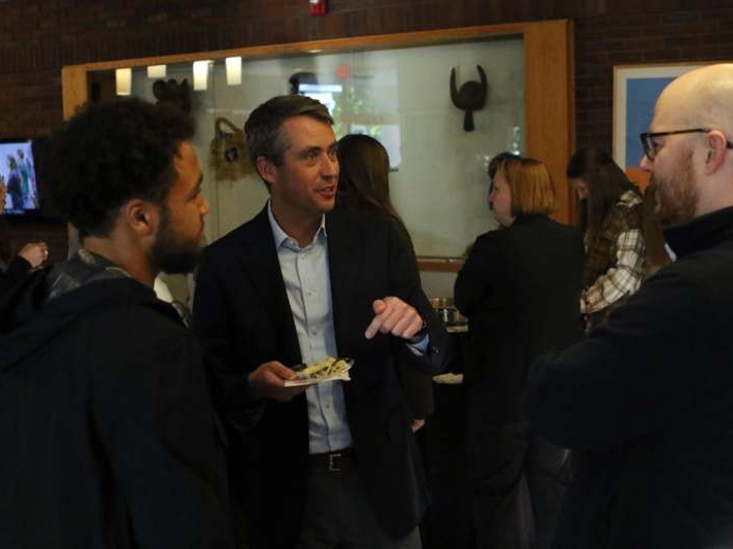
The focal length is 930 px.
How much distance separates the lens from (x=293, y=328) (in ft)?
7.91

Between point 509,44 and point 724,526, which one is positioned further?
point 509,44

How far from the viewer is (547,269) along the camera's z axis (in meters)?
3.66

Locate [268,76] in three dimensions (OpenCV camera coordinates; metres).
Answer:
(-0.74, -1.50, 7.09)

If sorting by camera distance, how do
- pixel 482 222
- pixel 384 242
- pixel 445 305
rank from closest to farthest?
pixel 384 242, pixel 445 305, pixel 482 222

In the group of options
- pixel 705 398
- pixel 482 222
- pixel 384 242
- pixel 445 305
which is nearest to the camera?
pixel 705 398

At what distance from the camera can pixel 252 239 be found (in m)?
2.48

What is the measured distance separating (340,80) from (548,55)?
5.53 feet

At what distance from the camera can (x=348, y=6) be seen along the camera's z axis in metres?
6.65

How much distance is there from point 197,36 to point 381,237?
17.5 ft

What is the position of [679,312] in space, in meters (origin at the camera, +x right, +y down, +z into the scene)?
(0.50, 0.06, 1.49)

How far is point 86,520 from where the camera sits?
1.49 metres

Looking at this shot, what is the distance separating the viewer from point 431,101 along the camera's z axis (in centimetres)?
646

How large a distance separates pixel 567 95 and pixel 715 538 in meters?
4.48

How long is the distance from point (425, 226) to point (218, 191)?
1809 mm

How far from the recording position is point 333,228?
8.32 feet

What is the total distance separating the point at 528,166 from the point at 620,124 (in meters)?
2.12

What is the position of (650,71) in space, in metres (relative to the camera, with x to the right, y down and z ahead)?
(1.70, -1.22, 5.58)

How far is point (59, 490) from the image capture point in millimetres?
1502

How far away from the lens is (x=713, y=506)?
1.54 m

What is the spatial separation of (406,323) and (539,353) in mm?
1631

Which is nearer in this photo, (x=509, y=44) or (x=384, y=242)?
(x=384, y=242)

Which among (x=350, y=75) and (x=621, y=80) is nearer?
(x=621, y=80)
